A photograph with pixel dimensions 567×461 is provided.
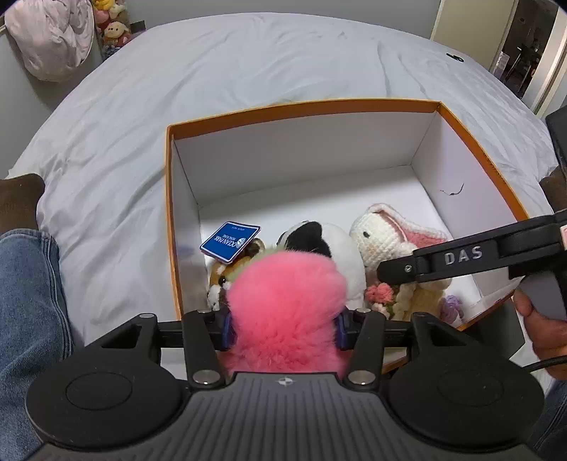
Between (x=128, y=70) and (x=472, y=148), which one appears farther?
(x=128, y=70)

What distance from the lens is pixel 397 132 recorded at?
277 millimetres

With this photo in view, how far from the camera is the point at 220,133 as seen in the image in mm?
219

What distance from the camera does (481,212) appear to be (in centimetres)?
23.1

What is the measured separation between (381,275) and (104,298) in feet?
0.88

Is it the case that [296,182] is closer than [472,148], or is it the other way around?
[472,148]

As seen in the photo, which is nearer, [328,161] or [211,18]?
[328,161]

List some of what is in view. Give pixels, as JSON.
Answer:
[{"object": "pink fluffy toy", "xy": [287, 305]}]

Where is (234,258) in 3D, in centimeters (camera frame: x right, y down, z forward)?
(-4.2, 1.6, 20.3)

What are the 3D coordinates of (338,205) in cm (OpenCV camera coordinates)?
(5.7, -3.6, 29.9)

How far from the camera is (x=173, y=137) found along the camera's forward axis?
203mm

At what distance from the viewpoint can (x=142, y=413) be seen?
0.139 ft

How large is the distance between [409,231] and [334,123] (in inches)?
5.05

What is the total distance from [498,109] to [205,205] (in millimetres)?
841

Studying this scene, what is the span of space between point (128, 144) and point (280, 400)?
1.383 ft

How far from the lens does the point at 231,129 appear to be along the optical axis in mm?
220

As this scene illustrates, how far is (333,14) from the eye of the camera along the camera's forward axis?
129.8 centimetres

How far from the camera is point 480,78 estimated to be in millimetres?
676
